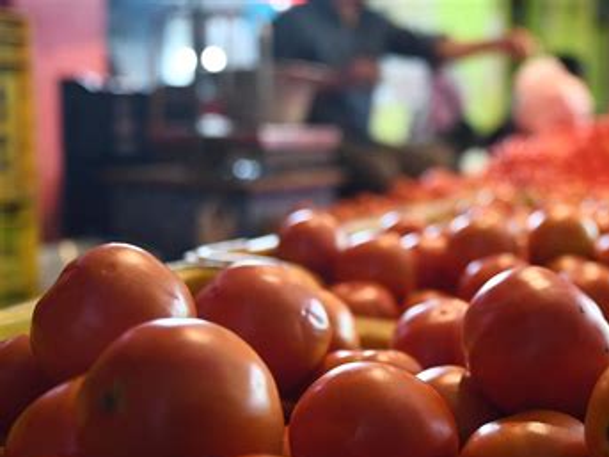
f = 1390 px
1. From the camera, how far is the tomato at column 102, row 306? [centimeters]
56.4 centimeters
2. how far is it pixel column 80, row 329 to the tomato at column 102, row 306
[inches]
0.5 inches
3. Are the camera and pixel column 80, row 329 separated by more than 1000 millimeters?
Nope
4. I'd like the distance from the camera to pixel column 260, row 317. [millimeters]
620 millimeters
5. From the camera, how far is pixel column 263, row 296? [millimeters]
632 millimeters
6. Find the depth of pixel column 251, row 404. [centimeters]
49.9 centimeters
